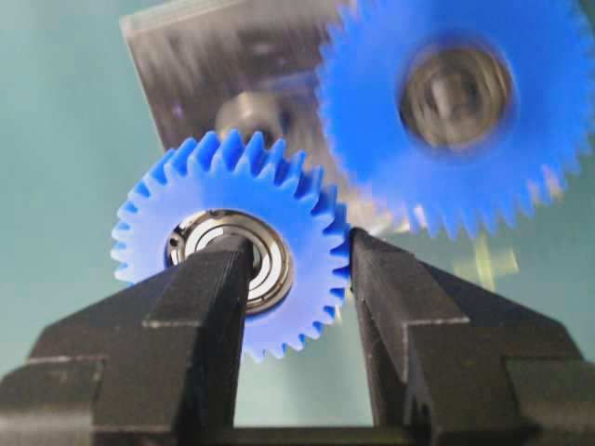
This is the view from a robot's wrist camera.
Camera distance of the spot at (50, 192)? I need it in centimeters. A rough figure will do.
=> 30 cm
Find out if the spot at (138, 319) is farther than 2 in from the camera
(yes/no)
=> yes
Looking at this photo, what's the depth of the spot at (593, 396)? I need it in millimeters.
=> 76 mm
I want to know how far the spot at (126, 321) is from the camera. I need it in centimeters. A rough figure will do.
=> 9 cm
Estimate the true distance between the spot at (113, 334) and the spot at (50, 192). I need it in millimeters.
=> 228 mm
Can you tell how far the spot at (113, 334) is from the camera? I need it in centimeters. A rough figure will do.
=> 9 cm
